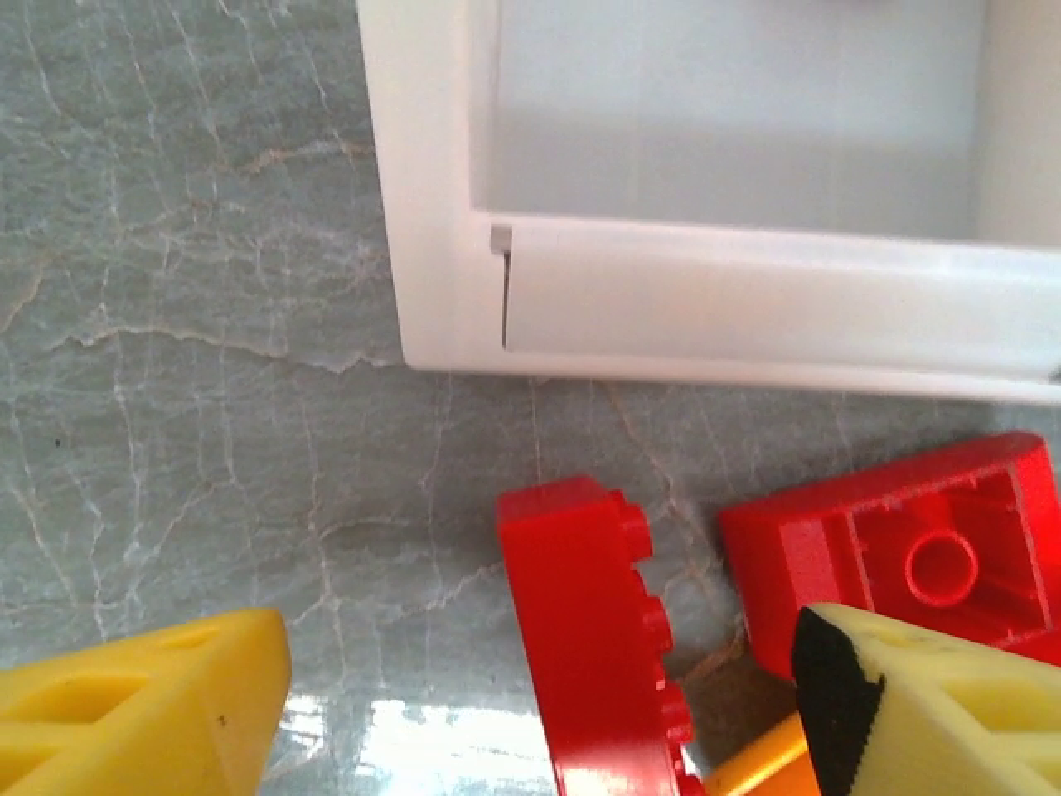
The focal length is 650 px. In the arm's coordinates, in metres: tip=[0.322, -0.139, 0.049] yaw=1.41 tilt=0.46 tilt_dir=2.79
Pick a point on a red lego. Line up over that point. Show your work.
Red lego: pixel (617, 722)
Spot straight below the gripper: (526, 622)
Gap right in the picture ≈ 0.014 m
Gap up in the picture ≈ -0.017 m
Picture right, in the arm's axes = (cos(yaw), sin(yaw)) = (cos(1.41), sin(1.41)) = (0.160, 0.987)
Picture up, in the arm's axes = (-sin(yaw), cos(yaw)) = (-0.987, 0.160)
Move = gap right × picture right + gap up × picture up = 0.014 × (0.160, 0.987) + (-0.017) × (-0.987, 0.160) = (0.019, 0.011) m
New position = tip + move = (0.322, -0.139) + (0.019, 0.011) = (0.341, -0.128) m
Length of the move = √(0.019² + 0.011²) = 0.022 m
Lined up to begin with (within 0.02 m)? 0.022 ≥ 0.02, so no
